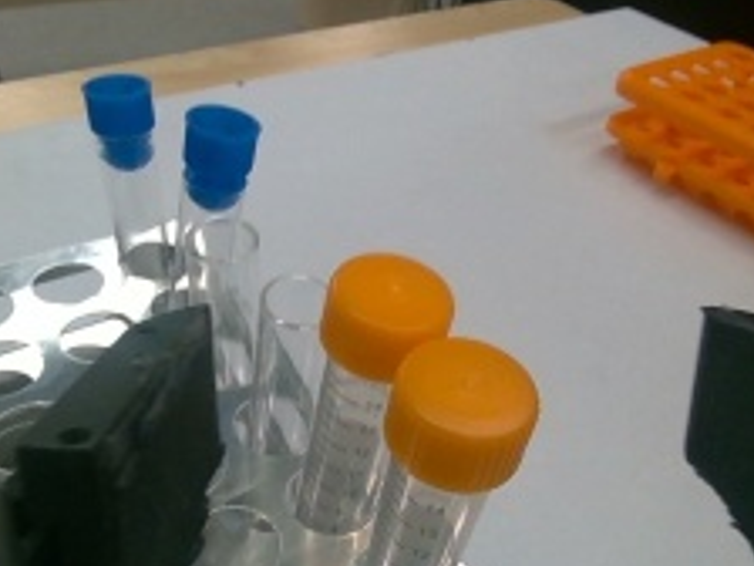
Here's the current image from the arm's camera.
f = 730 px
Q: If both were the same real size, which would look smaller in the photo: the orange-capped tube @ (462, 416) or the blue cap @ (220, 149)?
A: the blue cap
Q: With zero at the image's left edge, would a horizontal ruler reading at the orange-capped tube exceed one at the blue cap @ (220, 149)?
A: yes
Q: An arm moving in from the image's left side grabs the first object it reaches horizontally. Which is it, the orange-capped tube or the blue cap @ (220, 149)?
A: the blue cap
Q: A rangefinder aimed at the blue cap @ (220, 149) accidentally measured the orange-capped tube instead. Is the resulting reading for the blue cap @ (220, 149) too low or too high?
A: too low
